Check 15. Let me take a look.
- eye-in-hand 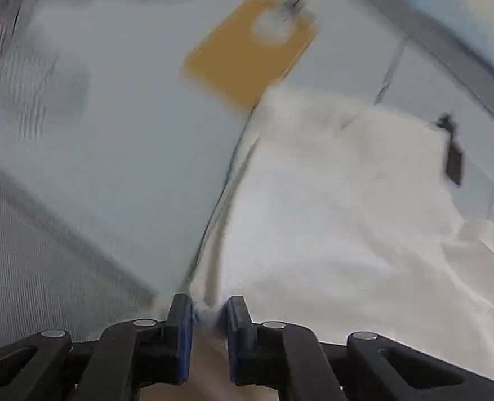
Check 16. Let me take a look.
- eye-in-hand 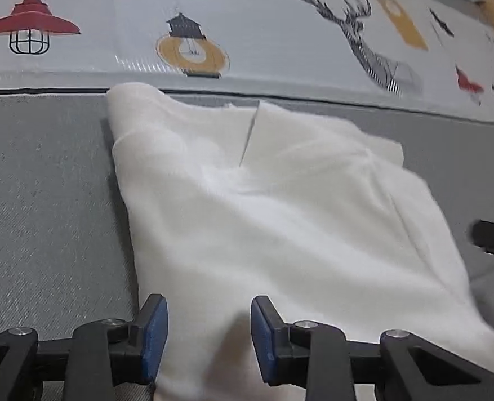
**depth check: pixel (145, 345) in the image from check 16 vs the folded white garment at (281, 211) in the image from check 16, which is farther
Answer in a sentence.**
Of pixel (145, 345) in the image from check 16 and the folded white garment at (281, 211) in the image from check 16, the camera is farther from the folded white garment at (281, 211) in the image from check 16.

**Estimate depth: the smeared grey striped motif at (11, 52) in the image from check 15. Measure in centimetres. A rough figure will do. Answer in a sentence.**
The distance between the lens and the smeared grey striped motif at (11, 52) in the image from check 15 is 21 cm.

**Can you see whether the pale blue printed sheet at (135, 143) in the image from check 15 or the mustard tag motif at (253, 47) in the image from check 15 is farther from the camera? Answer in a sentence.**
Of the pale blue printed sheet at (135, 143) in the image from check 15 and the mustard tag motif at (253, 47) in the image from check 15, the one sitting further away is the mustard tag motif.

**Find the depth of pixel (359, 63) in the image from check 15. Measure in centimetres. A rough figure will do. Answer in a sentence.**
Pixel (359, 63) in the image from check 15 has a depth from the camera of 30 cm.

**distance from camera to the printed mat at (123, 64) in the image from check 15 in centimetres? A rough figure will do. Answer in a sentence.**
The camera's distance to the printed mat at (123, 64) in the image from check 15 comes out to 23 cm.

